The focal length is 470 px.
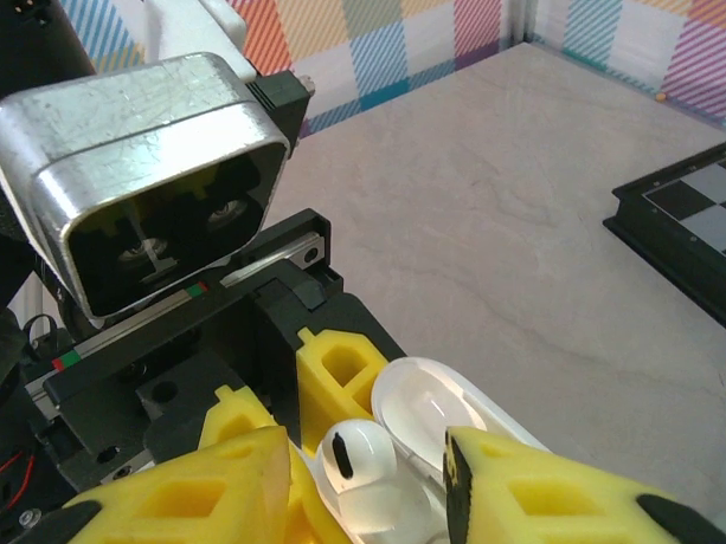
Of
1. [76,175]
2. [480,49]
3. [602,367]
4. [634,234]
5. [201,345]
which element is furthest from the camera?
[480,49]

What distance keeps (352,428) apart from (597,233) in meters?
0.42

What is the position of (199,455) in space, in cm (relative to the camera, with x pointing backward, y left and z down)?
(-7.7, 2.7, 3.1)

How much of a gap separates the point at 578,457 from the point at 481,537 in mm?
301

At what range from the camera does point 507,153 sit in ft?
1.80

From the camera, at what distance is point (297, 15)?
1.955 ft

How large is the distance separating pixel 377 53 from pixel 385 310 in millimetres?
437

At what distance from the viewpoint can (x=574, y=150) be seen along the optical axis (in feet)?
1.75

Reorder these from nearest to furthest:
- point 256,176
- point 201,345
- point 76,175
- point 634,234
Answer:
point 76,175 < point 256,176 < point 201,345 < point 634,234

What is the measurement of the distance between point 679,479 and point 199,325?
33.4cm

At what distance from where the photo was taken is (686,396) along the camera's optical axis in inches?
13.25

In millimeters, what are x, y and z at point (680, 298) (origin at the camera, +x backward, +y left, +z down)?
(-389, -266, 22)

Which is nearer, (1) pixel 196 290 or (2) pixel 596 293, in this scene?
(1) pixel 196 290

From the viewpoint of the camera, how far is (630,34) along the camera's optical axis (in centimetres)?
60.3

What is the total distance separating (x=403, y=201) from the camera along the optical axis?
0.52 metres

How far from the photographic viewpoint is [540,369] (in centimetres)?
36.9

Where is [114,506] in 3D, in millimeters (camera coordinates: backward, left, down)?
(-62, 34, 32)

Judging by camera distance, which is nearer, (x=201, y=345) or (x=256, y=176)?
(x=256, y=176)

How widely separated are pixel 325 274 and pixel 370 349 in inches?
1.90

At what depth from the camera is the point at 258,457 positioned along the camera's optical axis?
2.98 inches

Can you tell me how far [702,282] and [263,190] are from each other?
0.41m

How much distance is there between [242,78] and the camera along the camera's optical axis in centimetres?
9.6

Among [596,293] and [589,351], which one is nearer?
[589,351]
